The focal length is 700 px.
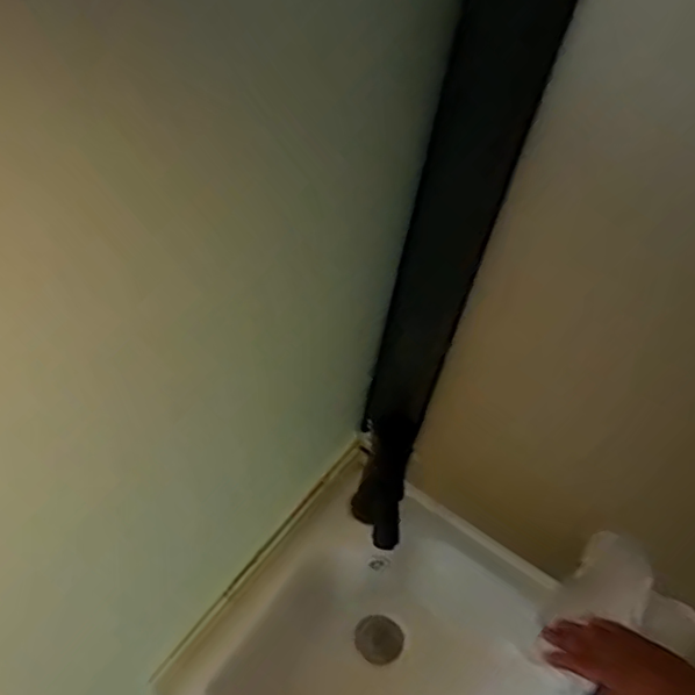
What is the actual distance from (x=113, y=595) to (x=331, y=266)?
454 mm

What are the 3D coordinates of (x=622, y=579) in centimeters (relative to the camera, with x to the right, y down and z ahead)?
(30.0, 25.4, 77.0)

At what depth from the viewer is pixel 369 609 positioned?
2.719 feet

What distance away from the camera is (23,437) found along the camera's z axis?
739mm

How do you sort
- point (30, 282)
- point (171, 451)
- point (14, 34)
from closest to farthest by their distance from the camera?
point (14, 34)
point (30, 282)
point (171, 451)

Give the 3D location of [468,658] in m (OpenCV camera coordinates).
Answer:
(0.139, 0.357, 0.790)

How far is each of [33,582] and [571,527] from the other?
0.63 m

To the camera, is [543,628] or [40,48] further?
[543,628]

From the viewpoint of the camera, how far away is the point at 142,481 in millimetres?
786

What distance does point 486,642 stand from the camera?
785 millimetres

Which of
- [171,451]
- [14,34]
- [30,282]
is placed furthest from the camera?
[171,451]

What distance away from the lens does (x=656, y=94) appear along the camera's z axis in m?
0.45

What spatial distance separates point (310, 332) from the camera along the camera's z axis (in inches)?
29.44

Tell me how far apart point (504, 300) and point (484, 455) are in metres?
0.23

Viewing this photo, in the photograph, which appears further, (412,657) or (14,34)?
(412,657)

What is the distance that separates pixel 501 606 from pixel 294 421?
31.5 cm

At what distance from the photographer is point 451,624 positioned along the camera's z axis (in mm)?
803

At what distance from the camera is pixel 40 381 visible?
0.75 metres

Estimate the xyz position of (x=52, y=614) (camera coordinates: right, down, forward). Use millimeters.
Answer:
(-330, 299, 746)

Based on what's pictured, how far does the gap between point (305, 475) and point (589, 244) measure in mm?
413

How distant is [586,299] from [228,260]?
1.123ft

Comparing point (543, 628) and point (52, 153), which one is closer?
point (52, 153)

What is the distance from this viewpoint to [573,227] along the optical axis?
603 millimetres
